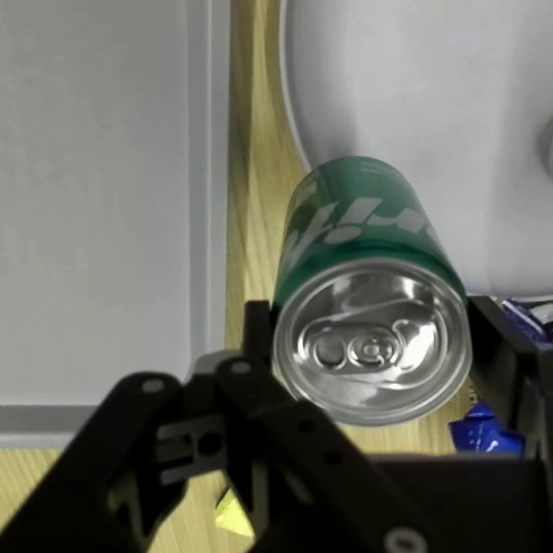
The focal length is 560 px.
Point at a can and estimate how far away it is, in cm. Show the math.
Position in the image: (371, 354)
Opposite edges: (275, 290), (465, 293)
Size in pixels = √((465 - 275)² + (293 - 290)²) = 190 px
Actual size ≈ 5.0 cm
Depth = focal length × actual size / size in pixels = 560 × 5.0 / 190 = 14.7 cm
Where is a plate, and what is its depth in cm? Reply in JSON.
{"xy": [429, 83], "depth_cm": 26.3}
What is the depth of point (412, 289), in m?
0.146
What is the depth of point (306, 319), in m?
0.150
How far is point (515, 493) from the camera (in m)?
0.086
